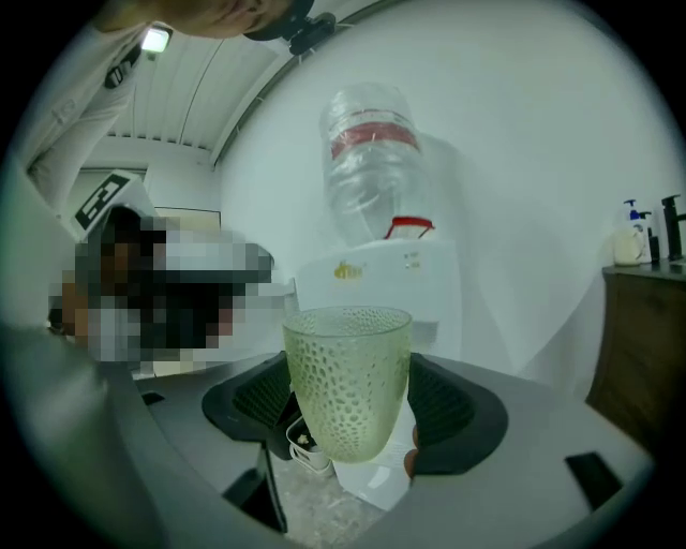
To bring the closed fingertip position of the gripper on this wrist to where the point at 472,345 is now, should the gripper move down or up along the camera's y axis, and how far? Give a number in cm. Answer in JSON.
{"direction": "down", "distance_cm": 15.5}

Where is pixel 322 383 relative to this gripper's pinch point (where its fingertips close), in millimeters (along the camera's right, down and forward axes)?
(-3, -3, -42)

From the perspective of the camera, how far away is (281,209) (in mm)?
837

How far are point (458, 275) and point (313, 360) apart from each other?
180 millimetres

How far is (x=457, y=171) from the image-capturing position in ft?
1.206

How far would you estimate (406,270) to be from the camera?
0.193 metres

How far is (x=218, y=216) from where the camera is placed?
1574mm

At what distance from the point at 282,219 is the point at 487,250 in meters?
0.898

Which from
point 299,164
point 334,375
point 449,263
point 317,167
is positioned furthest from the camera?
point 299,164

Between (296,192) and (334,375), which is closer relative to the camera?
(334,375)

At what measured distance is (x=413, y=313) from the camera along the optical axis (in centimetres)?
19.0

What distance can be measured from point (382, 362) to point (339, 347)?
0.070 feet

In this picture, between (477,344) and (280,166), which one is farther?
(280,166)

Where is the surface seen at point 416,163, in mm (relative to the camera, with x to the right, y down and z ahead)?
(143, -218, 270)

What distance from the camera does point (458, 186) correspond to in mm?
373

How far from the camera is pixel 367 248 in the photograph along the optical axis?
22.7 cm

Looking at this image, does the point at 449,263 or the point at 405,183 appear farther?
the point at 405,183

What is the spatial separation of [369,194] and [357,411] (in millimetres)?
303

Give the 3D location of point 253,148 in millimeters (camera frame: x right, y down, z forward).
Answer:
(-788, -1084, 1093)

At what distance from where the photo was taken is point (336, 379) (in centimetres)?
6.3

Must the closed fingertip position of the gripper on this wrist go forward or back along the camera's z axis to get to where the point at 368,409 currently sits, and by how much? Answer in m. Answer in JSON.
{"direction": "back", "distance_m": 0.040}

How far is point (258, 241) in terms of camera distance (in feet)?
3.268

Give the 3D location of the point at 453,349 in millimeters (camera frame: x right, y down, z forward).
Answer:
(132, 91, 163)

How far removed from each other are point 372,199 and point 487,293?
38.8 cm

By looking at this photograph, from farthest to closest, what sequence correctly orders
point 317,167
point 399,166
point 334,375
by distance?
point 317,167 > point 399,166 > point 334,375

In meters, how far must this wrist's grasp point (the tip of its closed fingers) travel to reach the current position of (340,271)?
0.162

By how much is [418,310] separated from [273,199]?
0.991 meters
